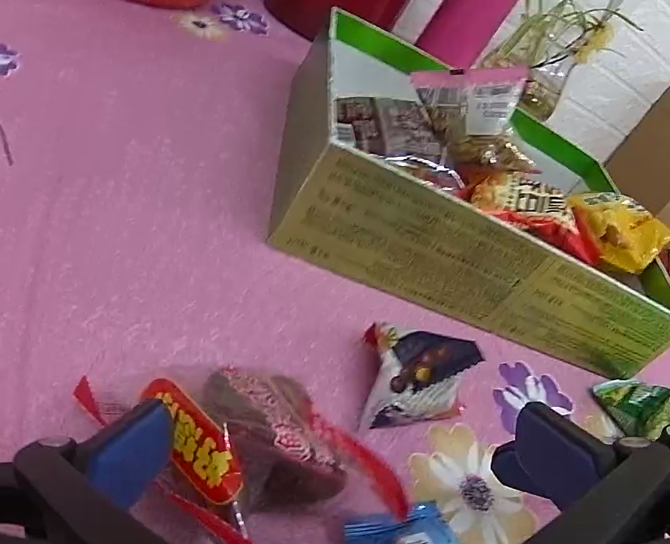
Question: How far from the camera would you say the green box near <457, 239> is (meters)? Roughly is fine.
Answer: approximately 0.28 meters

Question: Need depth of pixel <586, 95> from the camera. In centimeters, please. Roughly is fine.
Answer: approximately 80 centimeters

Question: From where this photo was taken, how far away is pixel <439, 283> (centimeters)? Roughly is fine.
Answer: approximately 30 centimeters

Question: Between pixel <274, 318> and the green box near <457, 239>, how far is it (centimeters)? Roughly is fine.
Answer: approximately 10 centimeters

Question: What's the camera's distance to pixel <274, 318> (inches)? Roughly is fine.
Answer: approximately 10 inches

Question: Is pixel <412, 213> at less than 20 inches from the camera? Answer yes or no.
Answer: yes

